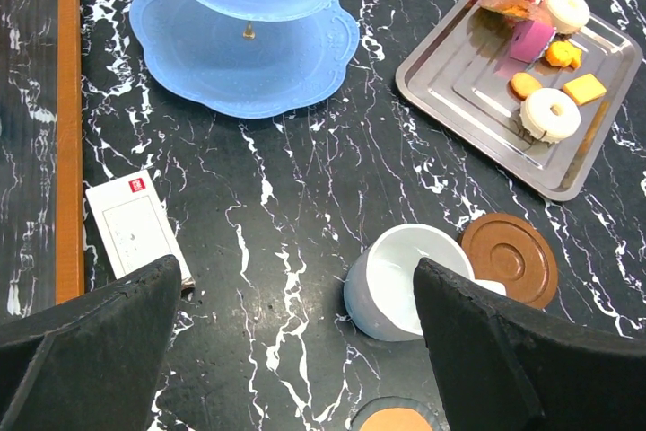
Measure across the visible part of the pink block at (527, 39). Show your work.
Actual size: about 4.3 cm
Edge pixels: (513, 35), (546, 46)
Apparent size = sqrt((546 - 513)^2 + (46 - 35)^2) = 35 px
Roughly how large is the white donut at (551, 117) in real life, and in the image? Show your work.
Actual size: about 6.6 cm
Edge pixels: (530, 96), (570, 136)
Apparent size = sqrt((570 - 530)^2 + (136 - 96)^2) = 57 px
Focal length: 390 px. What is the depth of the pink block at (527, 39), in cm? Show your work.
Depth = focal length * actual size / apparent size = 390 * 4.3 / 35 = 47.9 cm
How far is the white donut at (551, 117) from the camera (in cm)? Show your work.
Depth = focal length * actual size / apparent size = 390 * 6.6 / 57 = 45.2 cm
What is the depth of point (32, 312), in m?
0.324
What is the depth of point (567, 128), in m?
0.456
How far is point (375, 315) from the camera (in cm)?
29.5
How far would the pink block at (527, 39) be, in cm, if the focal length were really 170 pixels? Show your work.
Depth = focal length * actual size / apparent size = 170 * 4.3 / 35 = 20.9 cm
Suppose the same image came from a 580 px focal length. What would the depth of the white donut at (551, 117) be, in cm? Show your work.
Depth = focal length * actual size / apparent size = 580 * 6.6 / 57 = 67.2 cm
